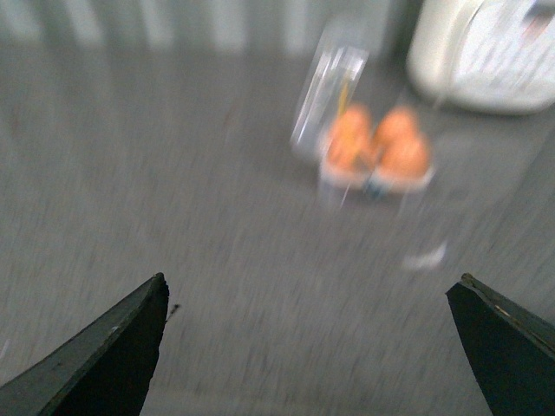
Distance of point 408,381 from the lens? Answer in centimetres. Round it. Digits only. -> 19
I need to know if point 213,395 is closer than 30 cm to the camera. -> yes
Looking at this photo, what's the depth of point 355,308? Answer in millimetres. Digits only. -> 230
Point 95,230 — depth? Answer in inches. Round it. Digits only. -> 11
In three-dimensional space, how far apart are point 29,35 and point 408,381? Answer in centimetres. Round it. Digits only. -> 90
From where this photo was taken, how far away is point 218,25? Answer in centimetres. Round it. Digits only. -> 67
